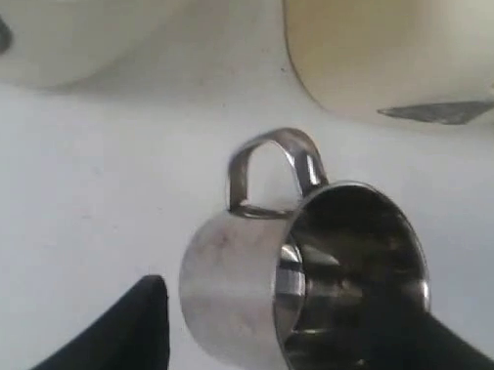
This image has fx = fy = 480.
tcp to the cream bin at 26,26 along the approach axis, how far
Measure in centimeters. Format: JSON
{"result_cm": 4.6}

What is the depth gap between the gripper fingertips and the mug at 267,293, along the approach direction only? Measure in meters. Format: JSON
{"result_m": 0.046}

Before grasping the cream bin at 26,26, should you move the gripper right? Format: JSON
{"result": false}

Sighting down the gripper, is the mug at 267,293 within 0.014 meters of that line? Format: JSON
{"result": false}

